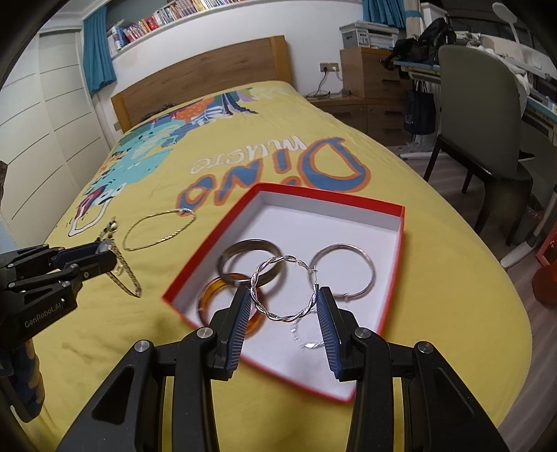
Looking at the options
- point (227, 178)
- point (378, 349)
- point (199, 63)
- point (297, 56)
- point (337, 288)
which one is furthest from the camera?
point (297, 56)

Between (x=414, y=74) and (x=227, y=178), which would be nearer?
(x=227, y=178)

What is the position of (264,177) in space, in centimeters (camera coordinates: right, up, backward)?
(-3.3, 10.2, -36.0)

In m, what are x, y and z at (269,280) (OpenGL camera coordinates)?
(-0.015, -0.046, -0.224)

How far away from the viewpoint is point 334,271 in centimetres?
22.1

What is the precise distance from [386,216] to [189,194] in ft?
1.142

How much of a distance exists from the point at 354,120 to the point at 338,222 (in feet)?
4.835

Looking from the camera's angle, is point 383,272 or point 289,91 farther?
point 289,91

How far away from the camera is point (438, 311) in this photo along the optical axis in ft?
0.528

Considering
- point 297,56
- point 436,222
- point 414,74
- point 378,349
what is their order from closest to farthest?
1. point 378,349
2. point 436,222
3. point 414,74
4. point 297,56

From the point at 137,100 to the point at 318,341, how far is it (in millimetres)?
2088

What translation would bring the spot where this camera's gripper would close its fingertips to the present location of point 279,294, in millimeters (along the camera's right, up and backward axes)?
(-6, -22, -86)

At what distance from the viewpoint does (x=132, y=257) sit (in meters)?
0.289

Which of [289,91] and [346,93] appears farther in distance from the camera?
[346,93]

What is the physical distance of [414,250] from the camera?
21.5 centimetres

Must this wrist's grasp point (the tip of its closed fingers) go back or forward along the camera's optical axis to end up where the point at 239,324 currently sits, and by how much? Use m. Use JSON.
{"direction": "back", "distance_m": 0.038}

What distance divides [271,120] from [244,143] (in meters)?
0.238

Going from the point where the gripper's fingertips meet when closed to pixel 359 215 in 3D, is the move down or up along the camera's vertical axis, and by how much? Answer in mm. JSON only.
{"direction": "up", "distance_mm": 63}

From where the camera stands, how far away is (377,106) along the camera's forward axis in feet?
4.241

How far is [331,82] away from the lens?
1472mm

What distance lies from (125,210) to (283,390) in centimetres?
49.4

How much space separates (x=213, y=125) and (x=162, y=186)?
20.00 inches

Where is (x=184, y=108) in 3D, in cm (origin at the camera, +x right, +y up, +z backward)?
(-66.9, 87.2, -114.7)

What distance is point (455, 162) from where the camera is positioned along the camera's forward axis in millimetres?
1257

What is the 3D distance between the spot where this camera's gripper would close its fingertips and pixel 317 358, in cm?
8.1

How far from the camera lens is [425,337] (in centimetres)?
14.8

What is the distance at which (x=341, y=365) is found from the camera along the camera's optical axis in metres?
0.064
